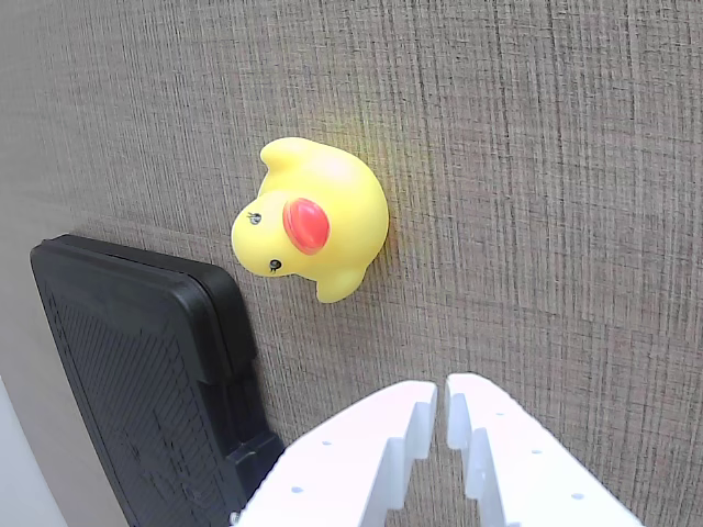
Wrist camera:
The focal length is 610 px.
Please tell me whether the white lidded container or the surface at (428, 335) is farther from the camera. no white lidded container visible
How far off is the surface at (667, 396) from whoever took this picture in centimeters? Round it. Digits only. 12
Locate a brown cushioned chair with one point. not found
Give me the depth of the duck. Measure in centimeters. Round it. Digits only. 13
